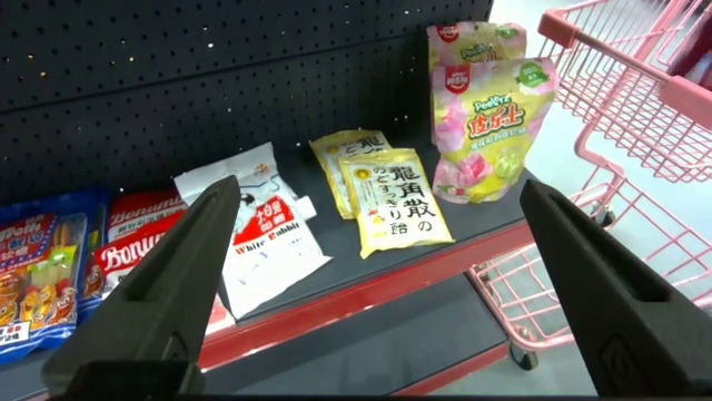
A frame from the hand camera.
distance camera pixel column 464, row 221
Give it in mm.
540 mm.

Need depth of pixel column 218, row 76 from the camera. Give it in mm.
514 mm.

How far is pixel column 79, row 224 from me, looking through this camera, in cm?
49.6 cm.

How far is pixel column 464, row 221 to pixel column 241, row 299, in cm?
32.7 cm.

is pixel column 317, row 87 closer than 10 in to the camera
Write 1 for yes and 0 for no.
0

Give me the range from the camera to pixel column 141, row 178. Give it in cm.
57.4 cm.

